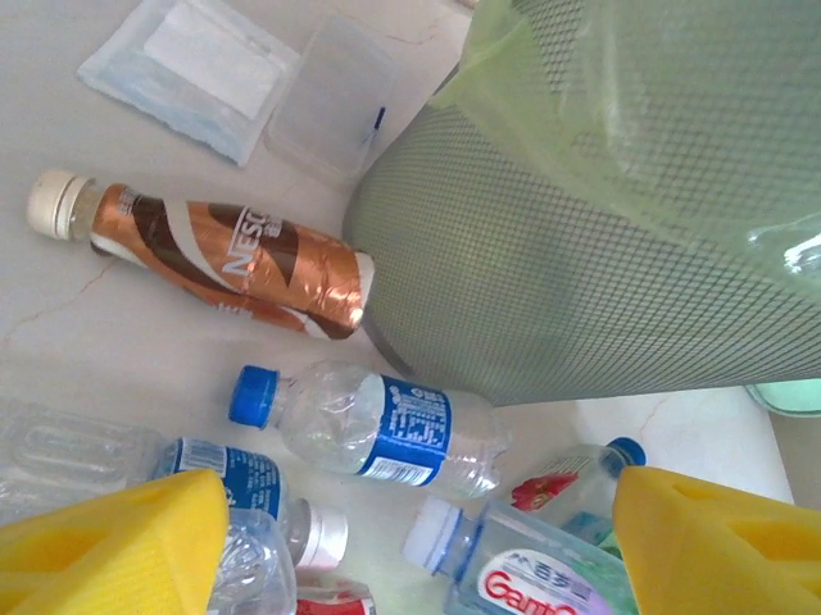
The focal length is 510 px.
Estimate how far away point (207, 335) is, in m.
0.28
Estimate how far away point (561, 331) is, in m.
0.22
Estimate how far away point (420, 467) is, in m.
0.27
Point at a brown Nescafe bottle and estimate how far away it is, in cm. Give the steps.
Position in the image: (272, 269)
Edges: (32, 189), (364, 303)
Size in the image = √((364 − 32)² + (303 − 189)²) = 351 px
True size ≈ 16.1 cm
Depth = focal length × true size / size in the image = 510 × 16.1 / 351 = 23.4 cm
